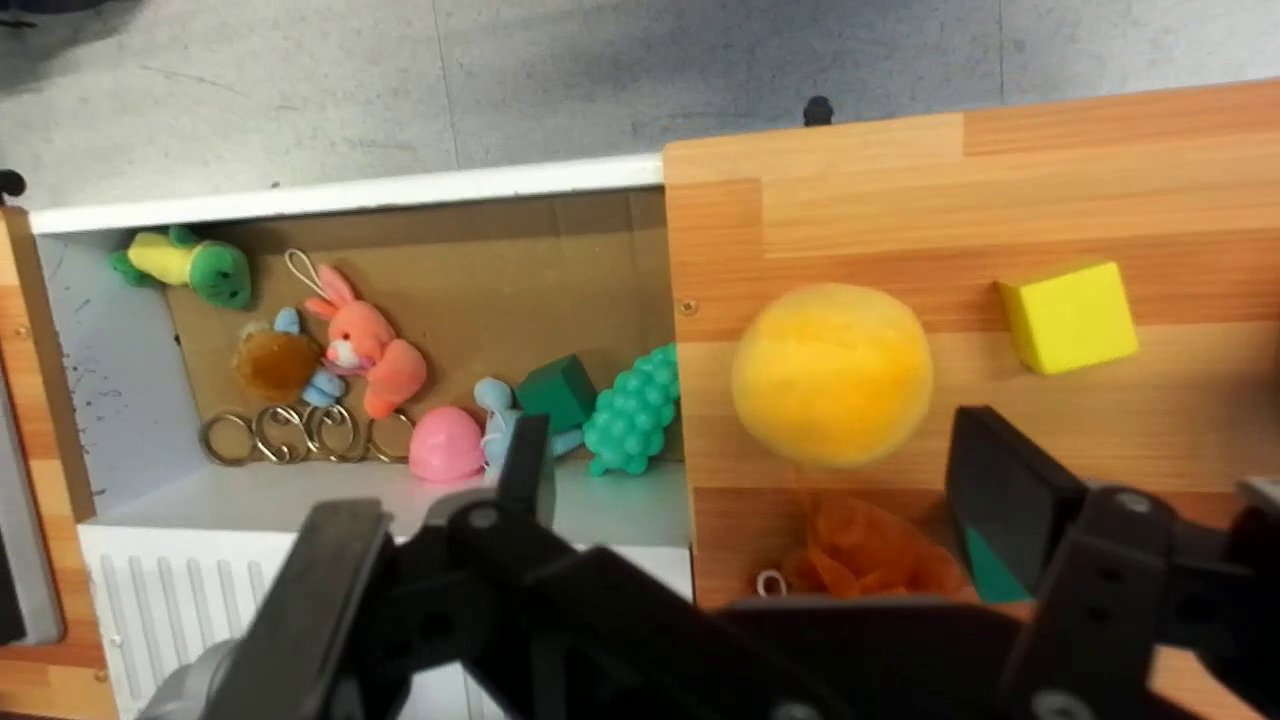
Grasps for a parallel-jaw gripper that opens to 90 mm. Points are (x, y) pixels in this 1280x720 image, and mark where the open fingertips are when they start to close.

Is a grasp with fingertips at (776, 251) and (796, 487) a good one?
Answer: Yes

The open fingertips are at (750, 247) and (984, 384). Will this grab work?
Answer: No

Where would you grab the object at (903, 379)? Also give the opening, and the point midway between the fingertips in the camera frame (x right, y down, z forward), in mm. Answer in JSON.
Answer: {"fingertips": [[703, 379], [959, 361]], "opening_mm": 86, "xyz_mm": [65, 4, 254]}

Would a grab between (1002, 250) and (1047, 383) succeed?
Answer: Yes

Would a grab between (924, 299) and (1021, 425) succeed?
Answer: No

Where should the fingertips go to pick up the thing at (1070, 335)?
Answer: [[974, 330], [1135, 286]]

